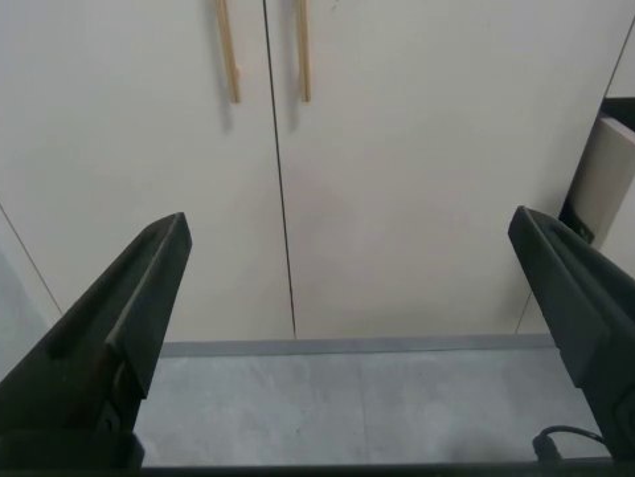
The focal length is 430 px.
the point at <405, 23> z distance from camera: 47.6 centimeters
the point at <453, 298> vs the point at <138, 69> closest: the point at <138, 69>
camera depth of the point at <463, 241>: 66.7 centimeters
